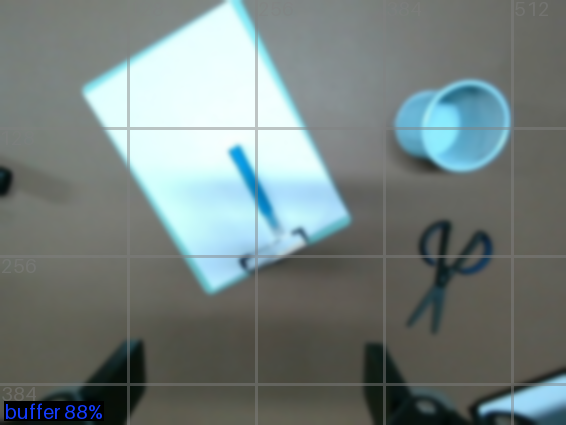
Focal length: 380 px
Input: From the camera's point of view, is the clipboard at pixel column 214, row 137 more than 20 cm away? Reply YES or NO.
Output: YES
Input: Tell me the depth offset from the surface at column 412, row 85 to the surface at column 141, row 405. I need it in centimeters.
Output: About 9.5 cm
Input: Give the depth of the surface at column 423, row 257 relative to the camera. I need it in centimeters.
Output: About 51.0 cm
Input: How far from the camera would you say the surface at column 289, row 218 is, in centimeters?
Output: About 49.6 cm
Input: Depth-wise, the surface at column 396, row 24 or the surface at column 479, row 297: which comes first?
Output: The surface at column 396, row 24
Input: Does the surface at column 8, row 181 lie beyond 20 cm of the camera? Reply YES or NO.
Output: YES
